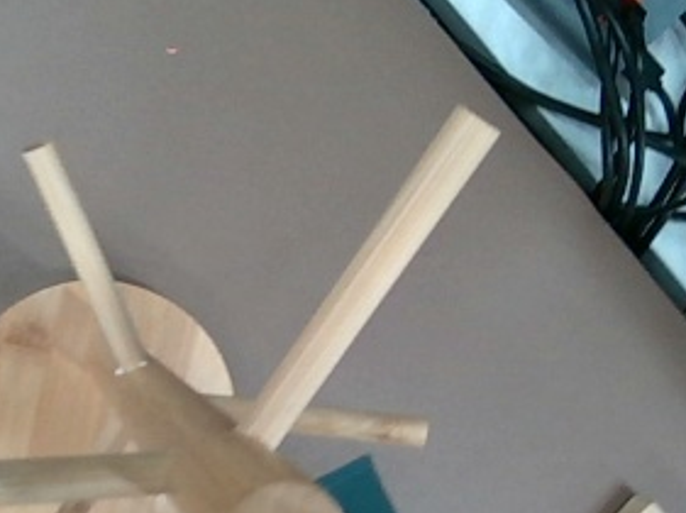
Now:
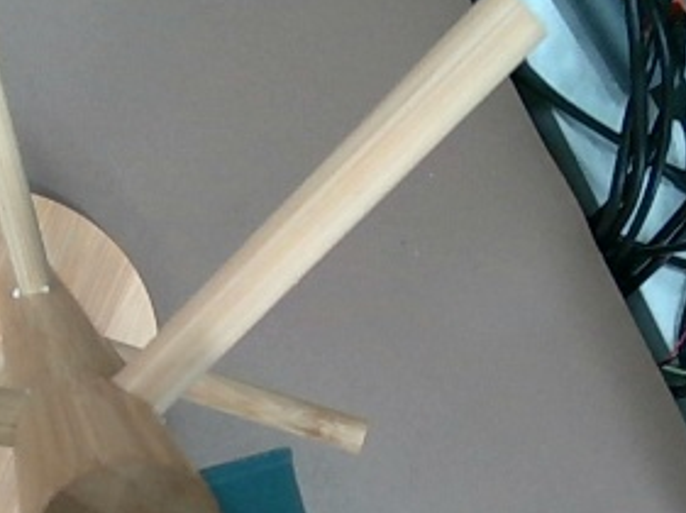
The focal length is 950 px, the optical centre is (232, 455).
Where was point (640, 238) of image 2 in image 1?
[641, 202]
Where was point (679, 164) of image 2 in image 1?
[663, 129]
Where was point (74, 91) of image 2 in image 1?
[119, 186]
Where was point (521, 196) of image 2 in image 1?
[524, 189]
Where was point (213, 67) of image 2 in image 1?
[232, 139]
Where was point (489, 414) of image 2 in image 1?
[535, 387]
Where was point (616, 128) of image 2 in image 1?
[596, 112]
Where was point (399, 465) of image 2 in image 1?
[462, 448]
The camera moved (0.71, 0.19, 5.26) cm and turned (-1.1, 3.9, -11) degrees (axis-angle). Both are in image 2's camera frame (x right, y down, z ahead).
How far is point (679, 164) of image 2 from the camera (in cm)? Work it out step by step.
In image 1: (663, 129)
Lens distortion: small
Corrected for the turn = (663, 129) rotated by (1.1, -3.9, 11) degrees = (644, 199)
Disparity in x = 644 − 679 = -35 px
Pixels from centre = 644 − 232 = 412 px
Depth = (focal length × move right − pixels from centre × move ahead) / disparity = (950 × 0.71 − 412 × 5.26) / (-35) = (674.5 − 2167.12) / (-35) = -1492.62 / (-35) = 42.6 cm
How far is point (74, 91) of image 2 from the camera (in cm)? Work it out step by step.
In image 1: (119, 186)
Lens distortion: small
Corrected for the turn = (119, 186) rotated by (1.1, -3.9, 11) degrees = (109, 141)
Disparity in y = 141 − 91 = 50 px
Pixels from centre = 141 − 455 = -314 px
Depth = (focal length × move down − pixels from centre × move ahead) / disparity = (950 × 0.19 − (-314) × 5.26) / 50 = (180.5 − (-1651.64)) / 50 = 1832.14 / 50 = 36.6 cm
